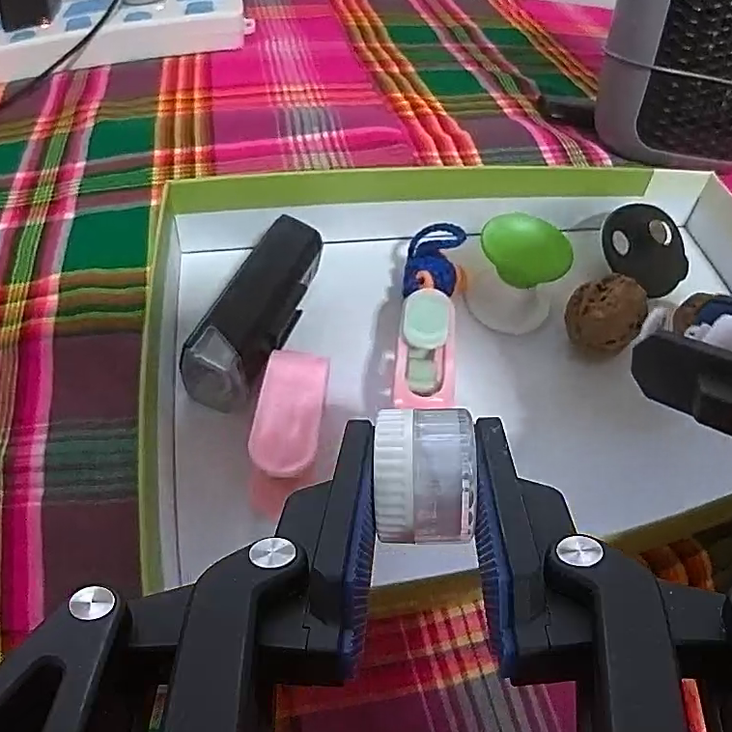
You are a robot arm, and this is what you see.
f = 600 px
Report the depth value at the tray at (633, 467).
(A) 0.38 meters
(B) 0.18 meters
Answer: (B)
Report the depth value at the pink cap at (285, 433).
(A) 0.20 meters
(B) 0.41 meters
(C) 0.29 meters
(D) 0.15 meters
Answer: (D)
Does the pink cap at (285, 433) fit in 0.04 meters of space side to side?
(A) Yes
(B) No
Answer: (A)
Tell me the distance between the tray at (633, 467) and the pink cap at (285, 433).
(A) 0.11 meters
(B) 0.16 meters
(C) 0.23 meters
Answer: (A)
